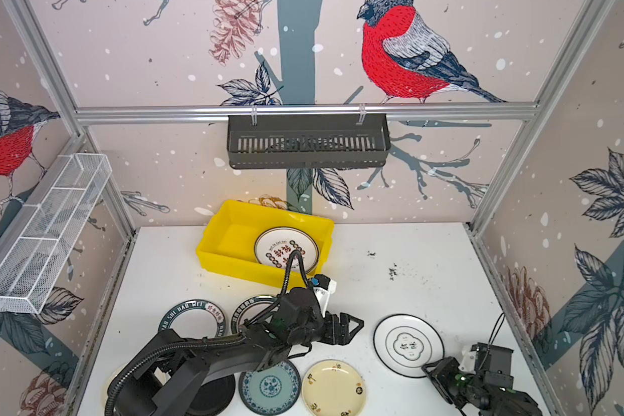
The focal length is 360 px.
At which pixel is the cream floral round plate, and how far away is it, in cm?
(334, 390), 87.5 cm
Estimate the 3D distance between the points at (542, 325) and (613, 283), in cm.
26.2
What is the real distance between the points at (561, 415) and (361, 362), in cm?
49.7
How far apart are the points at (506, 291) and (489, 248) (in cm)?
17.8
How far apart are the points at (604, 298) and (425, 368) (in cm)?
39.2
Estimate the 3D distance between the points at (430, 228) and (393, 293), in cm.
30.8
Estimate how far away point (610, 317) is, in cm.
74.8
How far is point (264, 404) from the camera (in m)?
0.855
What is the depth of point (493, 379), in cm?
69.0
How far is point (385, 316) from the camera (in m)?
1.007
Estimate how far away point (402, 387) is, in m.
0.888
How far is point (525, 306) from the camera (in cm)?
103.4
